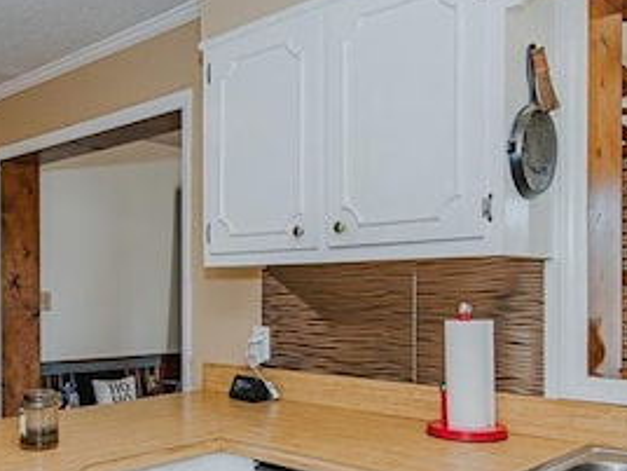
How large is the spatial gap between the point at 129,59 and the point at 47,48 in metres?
0.43

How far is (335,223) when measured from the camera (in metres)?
2.12

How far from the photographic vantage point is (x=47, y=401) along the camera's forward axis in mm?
1750

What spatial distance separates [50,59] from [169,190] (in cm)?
175

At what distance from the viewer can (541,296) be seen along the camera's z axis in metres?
2.07

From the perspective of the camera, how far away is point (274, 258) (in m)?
2.28

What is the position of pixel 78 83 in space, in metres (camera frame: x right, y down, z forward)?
(-1.13, -0.74, 3.55)

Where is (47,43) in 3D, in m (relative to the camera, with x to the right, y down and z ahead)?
(-1.20, -0.87, 3.32)

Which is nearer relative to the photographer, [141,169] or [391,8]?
[391,8]

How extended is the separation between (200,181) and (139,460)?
1.38 metres

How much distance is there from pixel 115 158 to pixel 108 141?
1382mm

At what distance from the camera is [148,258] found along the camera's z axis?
5019 mm

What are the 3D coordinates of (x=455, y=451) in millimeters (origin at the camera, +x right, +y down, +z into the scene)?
(325, 510, 1832)

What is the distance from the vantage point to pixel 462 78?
76.1 inches

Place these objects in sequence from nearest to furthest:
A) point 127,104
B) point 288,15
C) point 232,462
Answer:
point 232,462 → point 288,15 → point 127,104

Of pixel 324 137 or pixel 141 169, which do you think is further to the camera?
pixel 141 169

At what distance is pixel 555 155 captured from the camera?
2033 millimetres

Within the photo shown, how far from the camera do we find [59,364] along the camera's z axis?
14.5 feet

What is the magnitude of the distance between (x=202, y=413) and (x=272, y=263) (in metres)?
0.51

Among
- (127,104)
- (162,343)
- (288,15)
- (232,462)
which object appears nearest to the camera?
(232,462)

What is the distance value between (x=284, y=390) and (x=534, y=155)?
3.58 ft

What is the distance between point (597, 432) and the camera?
192 centimetres

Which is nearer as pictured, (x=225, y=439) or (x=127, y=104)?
(x=225, y=439)
